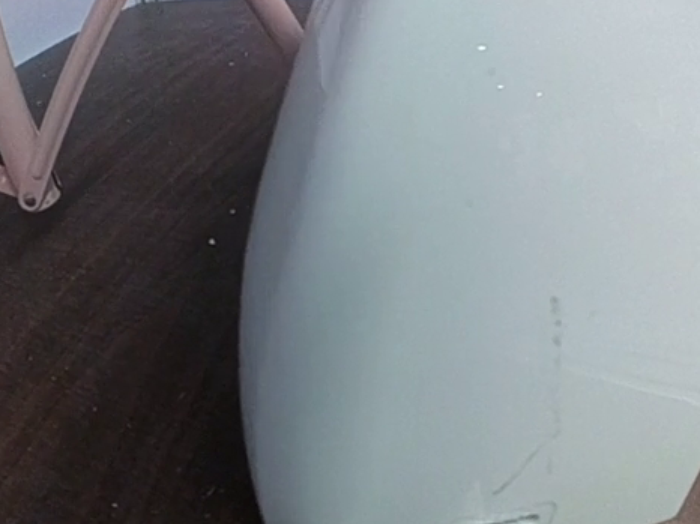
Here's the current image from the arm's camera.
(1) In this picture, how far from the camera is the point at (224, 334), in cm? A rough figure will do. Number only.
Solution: 17
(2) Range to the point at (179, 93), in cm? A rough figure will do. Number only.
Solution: 34
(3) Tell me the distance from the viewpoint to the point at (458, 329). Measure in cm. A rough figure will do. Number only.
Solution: 7
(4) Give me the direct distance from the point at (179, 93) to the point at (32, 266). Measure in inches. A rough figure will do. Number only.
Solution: 7
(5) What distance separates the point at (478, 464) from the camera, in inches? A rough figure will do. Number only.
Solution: 3
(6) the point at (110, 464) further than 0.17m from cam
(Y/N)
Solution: N
